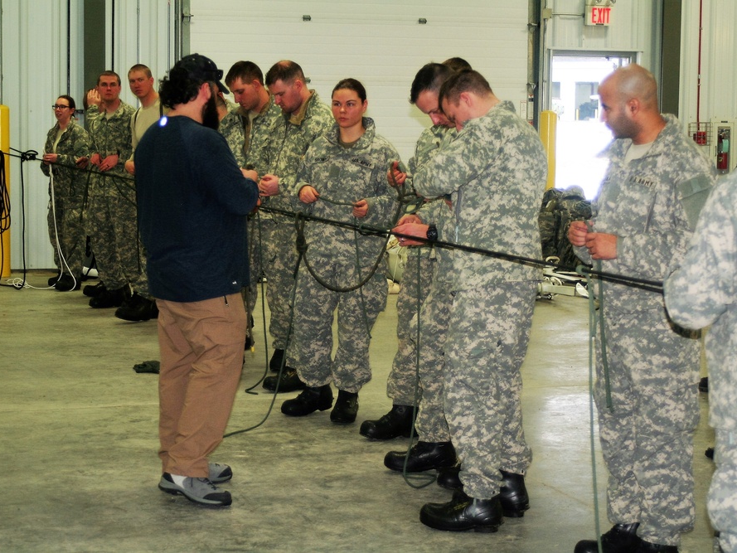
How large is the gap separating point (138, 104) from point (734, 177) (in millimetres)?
10053

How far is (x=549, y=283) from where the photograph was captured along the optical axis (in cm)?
1021

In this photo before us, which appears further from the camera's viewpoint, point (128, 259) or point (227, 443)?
point (128, 259)

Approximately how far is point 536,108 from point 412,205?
768cm

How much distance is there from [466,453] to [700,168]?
132cm

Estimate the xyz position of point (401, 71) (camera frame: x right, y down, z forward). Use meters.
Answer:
(0.42, -2.60, 11.97)

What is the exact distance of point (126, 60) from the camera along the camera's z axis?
11544mm

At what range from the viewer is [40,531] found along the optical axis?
141 inches

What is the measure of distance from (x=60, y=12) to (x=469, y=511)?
977cm

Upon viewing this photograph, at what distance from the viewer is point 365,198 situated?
503cm

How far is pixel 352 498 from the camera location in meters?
3.97

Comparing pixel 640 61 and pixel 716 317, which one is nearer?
pixel 716 317

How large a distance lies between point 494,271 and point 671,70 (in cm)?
990

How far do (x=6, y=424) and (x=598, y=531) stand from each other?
3.29 metres

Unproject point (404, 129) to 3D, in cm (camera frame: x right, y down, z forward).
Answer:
(47, -188, 1208)

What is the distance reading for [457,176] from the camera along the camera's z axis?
3.45 meters

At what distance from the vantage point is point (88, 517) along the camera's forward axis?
12.2 ft

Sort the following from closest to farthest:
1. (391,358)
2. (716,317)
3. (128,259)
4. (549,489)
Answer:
(716,317)
(549,489)
(391,358)
(128,259)

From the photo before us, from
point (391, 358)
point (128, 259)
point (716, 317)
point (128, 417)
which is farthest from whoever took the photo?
point (128, 259)

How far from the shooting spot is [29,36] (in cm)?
1144

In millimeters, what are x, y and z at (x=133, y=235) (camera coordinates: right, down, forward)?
(-2124, -368, 8571)

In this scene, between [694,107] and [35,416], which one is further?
[694,107]

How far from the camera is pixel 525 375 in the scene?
6.36 meters
